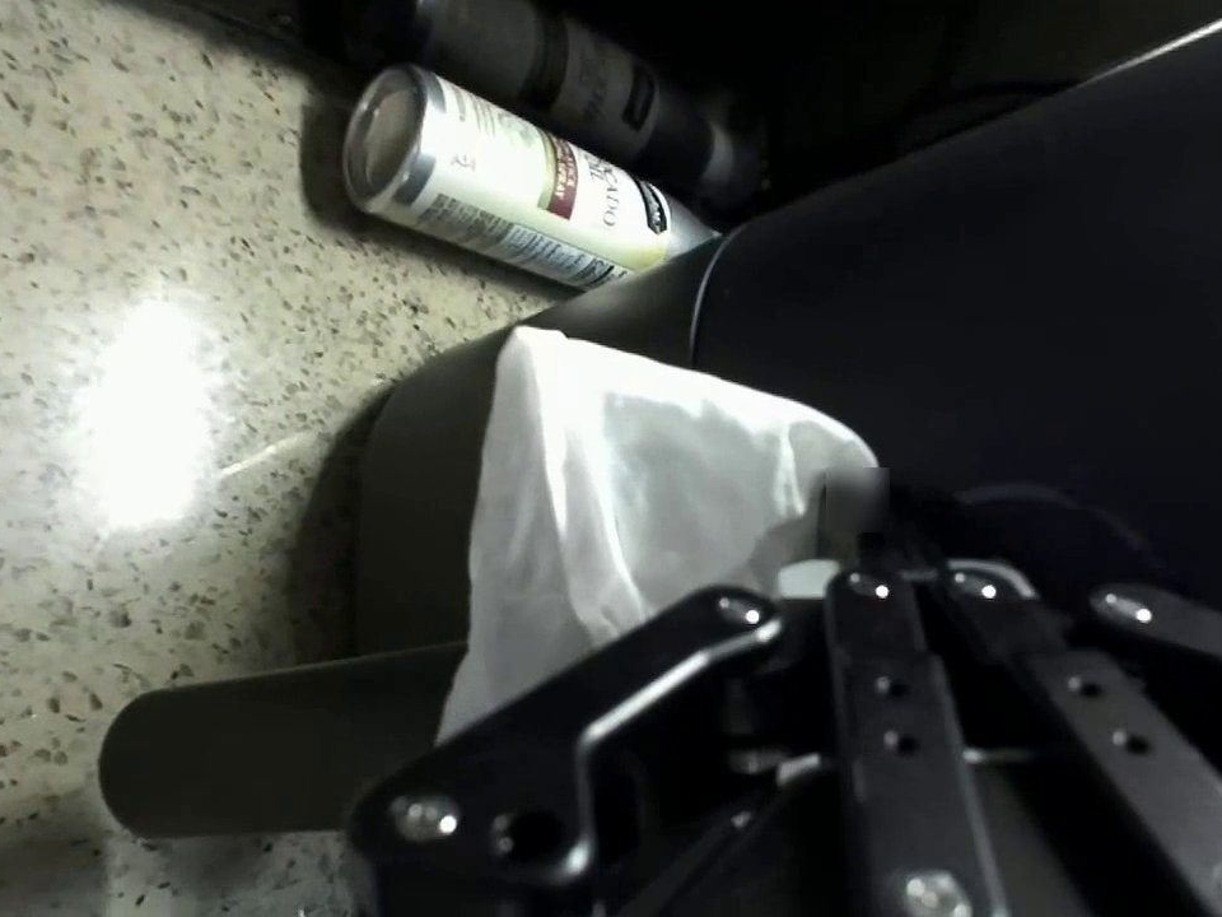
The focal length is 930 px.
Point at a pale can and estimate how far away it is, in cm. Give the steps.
Location: (522, 177)
Opposite edges: (488, 257), (550, 134)
Apparent size = √((550 - 488)² + (257 - 134)²) = 138 px
True size ≈ 5.2 cm
Depth = focal length · true size / apparent size = 930 · 5.2 / 138 = 35.0 cm
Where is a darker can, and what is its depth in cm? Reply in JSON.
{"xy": [611, 94], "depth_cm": 39.3}
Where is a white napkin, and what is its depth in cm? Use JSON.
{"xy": [663, 473], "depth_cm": 17.1}
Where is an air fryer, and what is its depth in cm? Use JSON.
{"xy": [1071, 319], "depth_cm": 16.3}
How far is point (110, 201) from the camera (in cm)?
27.5
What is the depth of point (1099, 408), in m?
0.157
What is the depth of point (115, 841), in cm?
24.0
